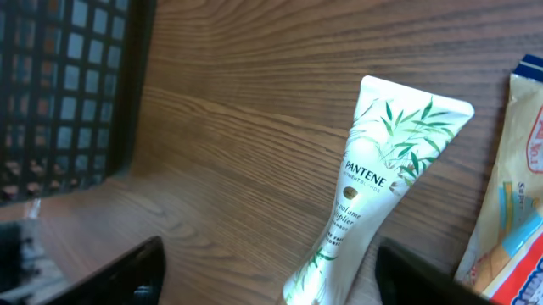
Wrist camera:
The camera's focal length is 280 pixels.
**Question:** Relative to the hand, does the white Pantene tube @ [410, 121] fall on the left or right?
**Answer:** right

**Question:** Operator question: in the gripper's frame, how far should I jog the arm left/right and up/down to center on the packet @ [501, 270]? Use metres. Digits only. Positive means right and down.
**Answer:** (+0.103, +0.027)

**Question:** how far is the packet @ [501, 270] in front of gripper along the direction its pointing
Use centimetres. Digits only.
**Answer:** 1.7

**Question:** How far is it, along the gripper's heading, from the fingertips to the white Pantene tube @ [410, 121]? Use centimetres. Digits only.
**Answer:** 10.2

